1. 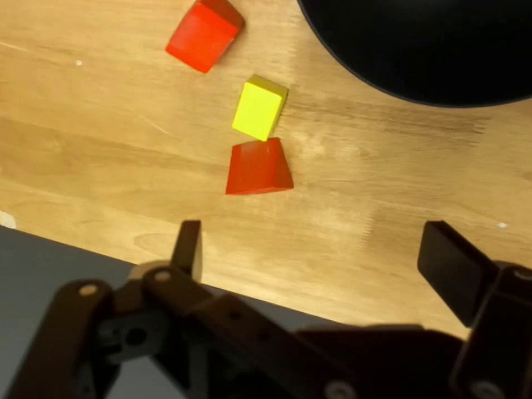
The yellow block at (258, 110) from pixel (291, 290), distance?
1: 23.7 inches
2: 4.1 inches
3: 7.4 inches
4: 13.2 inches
3
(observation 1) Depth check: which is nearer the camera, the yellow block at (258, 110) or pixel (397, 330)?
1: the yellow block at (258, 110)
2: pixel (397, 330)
2
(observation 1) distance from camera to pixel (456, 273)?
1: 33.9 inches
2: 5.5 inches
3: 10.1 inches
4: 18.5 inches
2
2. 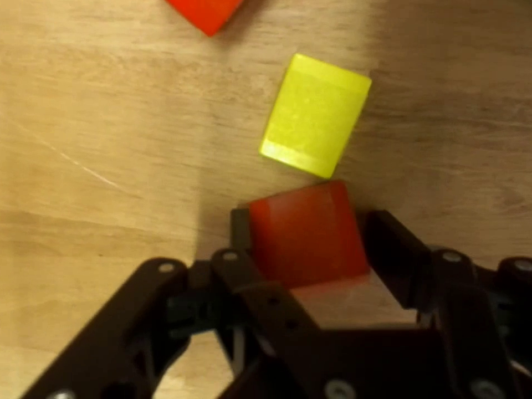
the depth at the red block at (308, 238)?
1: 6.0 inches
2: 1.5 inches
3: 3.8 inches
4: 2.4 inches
1
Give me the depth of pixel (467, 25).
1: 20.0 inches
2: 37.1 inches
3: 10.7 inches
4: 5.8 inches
4
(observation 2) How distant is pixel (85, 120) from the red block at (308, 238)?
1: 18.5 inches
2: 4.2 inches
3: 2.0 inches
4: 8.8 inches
2
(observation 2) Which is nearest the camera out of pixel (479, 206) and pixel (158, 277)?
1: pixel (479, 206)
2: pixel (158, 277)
2
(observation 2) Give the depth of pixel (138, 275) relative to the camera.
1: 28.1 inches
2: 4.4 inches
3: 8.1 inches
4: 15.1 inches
2
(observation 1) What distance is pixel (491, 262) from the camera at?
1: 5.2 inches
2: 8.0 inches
1
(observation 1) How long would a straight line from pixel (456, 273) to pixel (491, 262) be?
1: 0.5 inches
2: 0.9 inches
1
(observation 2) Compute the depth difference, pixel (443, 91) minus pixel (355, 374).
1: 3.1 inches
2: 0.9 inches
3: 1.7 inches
1
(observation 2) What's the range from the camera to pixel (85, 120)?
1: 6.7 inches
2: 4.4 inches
1
